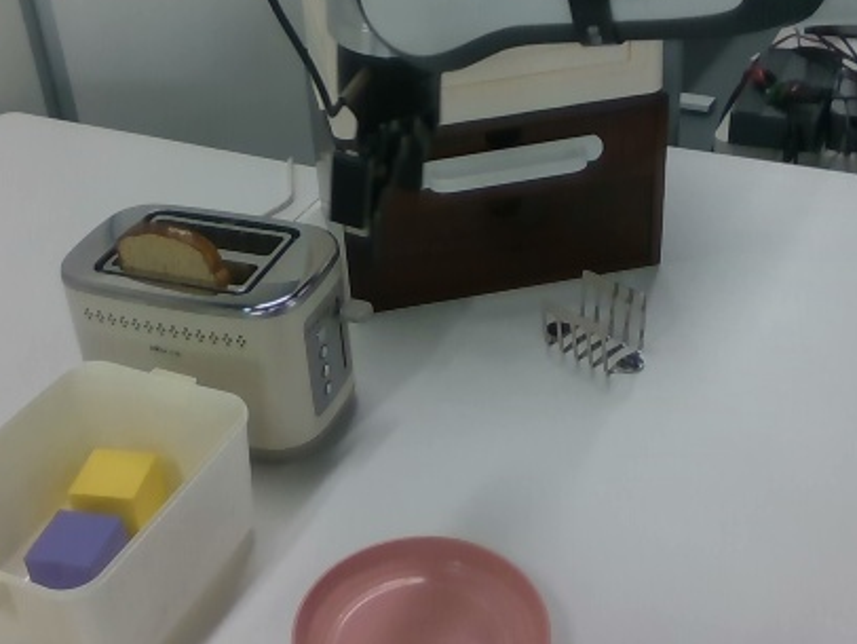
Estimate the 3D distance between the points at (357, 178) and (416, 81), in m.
0.08
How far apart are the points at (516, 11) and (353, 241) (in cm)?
30.2
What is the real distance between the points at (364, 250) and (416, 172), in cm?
10.0
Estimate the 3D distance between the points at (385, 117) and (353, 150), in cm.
3.3
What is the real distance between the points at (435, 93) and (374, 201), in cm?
8.8
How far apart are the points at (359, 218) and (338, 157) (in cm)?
4.8
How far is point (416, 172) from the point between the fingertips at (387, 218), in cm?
4.7
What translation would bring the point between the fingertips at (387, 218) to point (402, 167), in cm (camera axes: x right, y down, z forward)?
1.2, -4.1, 2.1
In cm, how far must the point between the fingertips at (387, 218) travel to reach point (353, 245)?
5.7
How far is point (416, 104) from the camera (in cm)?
89.1
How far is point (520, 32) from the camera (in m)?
0.69
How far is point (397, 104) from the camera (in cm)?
88.6
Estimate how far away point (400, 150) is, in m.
0.92
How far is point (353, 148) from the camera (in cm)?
89.2
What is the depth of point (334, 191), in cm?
90.4
